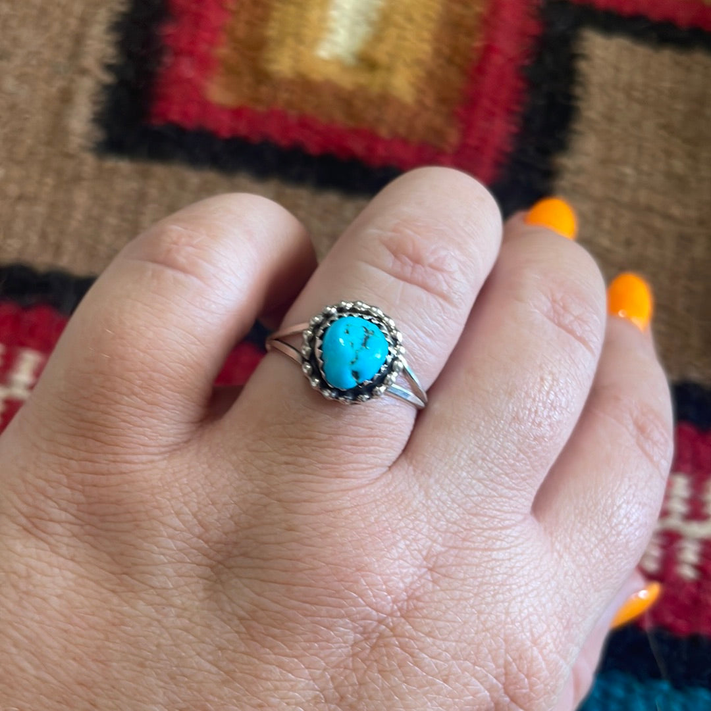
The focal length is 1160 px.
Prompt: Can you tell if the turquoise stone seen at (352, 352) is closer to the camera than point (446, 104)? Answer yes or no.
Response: yes

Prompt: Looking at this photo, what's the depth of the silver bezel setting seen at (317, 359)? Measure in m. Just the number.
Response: 0.146

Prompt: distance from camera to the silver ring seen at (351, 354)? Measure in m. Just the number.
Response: 0.143

